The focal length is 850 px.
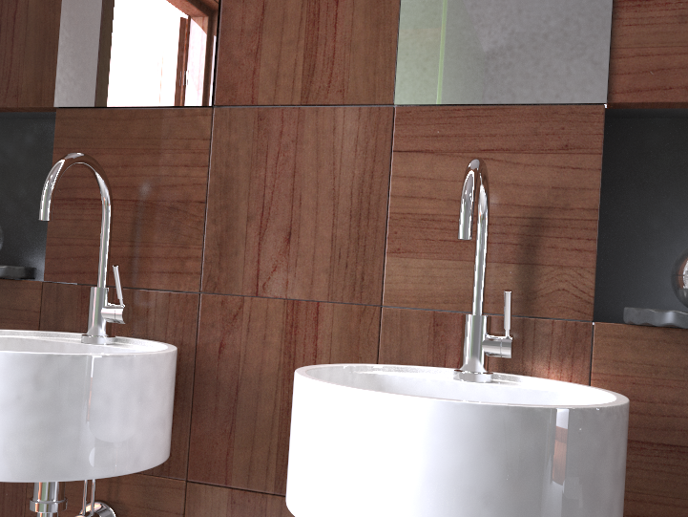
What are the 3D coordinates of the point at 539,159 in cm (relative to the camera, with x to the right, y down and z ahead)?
(29, -15, 128)

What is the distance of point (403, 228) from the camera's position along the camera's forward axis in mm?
1333

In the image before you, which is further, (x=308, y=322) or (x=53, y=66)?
(x=53, y=66)

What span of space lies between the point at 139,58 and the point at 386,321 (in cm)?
64

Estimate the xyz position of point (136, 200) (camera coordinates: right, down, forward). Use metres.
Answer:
(-0.36, -0.10, 1.47)

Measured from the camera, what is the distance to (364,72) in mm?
1363

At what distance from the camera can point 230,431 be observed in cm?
140

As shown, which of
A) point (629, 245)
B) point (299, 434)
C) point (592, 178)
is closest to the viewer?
point (299, 434)

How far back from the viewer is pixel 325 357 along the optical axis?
1356 mm

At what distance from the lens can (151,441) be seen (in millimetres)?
1195

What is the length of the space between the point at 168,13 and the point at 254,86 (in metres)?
0.21

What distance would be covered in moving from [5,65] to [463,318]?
0.98 m

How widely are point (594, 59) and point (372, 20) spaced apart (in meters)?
0.35

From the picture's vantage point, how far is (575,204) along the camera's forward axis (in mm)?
1265

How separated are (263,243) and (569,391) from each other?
534 mm

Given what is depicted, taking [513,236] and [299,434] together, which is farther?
[513,236]

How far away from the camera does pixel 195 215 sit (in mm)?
1435

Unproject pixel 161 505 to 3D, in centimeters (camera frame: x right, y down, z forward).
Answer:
(-31, 42, 142)

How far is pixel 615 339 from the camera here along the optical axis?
1.24 m

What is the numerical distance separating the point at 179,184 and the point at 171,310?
216mm

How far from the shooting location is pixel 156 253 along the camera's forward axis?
1451mm

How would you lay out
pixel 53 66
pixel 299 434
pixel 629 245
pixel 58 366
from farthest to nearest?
pixel 53 66, pixel 629 245, pixel 58 366, pixel 299 434

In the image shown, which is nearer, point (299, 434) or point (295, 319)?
point (299, 434)
